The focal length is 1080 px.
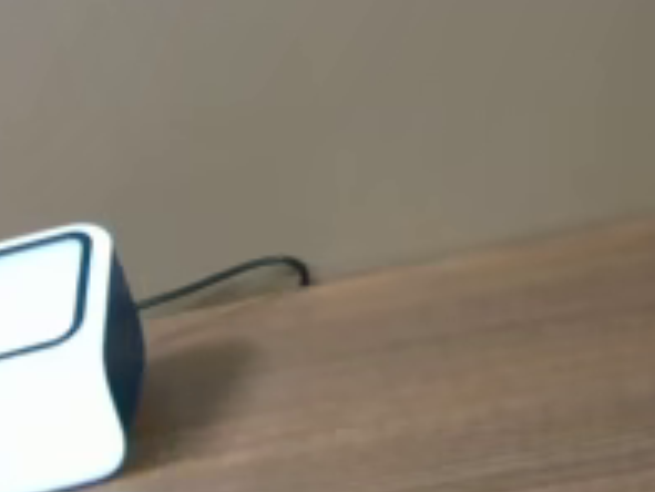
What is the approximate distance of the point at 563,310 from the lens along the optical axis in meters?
0.532

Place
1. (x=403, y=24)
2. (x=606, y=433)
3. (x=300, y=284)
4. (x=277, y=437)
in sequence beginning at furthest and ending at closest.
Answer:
(x=300, y=284) → (x=403, y=24) → (x=277, y=437) → (x=606, y=433)

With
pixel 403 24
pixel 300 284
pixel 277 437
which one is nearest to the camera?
pixel 277 437

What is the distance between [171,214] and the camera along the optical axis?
2.096 ft

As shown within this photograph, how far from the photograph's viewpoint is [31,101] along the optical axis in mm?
618

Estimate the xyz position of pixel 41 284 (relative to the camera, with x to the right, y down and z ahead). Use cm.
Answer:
(-13.8, 1.9, 54.5)

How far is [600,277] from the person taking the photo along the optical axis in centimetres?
55.4

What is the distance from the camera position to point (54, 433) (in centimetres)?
50.0

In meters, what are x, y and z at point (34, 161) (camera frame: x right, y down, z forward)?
(-0.164, -0.048, 0.633)

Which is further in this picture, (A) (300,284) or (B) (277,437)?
(A) (300,284)

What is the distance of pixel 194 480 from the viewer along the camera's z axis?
489mm

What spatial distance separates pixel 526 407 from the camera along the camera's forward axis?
1.522 feet

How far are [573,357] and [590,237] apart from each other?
12.7 centimetres

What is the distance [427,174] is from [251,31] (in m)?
0.125

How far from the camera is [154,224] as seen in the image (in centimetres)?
64.2

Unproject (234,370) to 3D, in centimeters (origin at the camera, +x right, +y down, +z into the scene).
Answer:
(-4.8, 6.6, 57.7)

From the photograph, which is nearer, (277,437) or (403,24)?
(277,437)

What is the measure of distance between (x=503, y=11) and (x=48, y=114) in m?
0.258

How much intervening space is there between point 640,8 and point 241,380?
28.6 centimetres

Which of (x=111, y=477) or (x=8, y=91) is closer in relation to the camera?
(x=111, y=477)

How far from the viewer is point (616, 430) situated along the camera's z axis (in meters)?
0.430

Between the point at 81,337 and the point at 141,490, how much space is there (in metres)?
0.075

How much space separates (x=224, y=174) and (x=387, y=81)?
108mm
